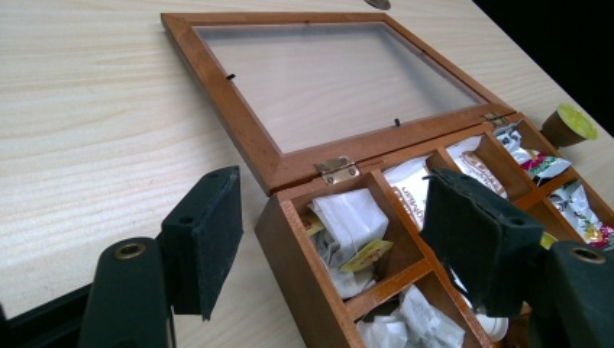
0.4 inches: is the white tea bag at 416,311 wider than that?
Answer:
yes
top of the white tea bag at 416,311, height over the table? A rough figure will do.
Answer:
2 inches
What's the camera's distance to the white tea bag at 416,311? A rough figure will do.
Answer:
6 inches
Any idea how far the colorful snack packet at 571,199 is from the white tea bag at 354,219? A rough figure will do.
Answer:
8 inches
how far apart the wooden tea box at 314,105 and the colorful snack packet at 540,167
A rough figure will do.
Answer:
8 inches
